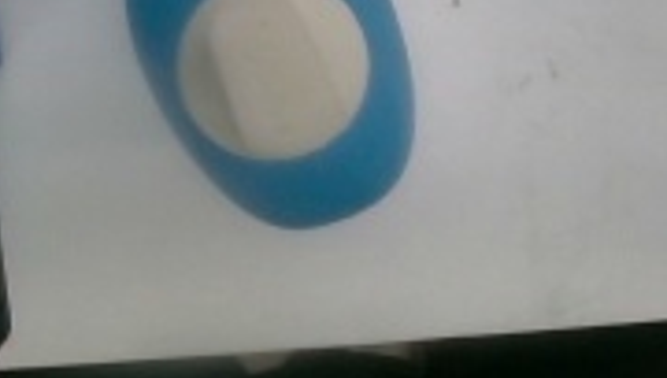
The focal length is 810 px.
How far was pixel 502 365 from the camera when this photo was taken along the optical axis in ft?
1.84

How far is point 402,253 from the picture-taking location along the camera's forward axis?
38.8 centimetres

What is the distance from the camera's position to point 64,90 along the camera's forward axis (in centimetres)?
34.7

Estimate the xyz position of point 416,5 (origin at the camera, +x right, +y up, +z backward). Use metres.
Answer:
(0.036, 0.080, -0.350)

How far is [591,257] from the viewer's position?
40.0 centimetres

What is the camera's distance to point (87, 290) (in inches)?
14.89

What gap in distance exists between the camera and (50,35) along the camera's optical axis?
339mm

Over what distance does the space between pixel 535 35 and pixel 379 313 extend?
15.0 centimetres

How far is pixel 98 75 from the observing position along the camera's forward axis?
34.6 cm

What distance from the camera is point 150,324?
1.274 feet

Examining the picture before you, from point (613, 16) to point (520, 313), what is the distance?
0.15 meters

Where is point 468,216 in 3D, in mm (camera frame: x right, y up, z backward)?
(63, -12, -386)

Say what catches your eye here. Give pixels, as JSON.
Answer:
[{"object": "bottle", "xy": [272, 68]}]

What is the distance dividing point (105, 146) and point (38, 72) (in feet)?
0.14

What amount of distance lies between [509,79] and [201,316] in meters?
0.18
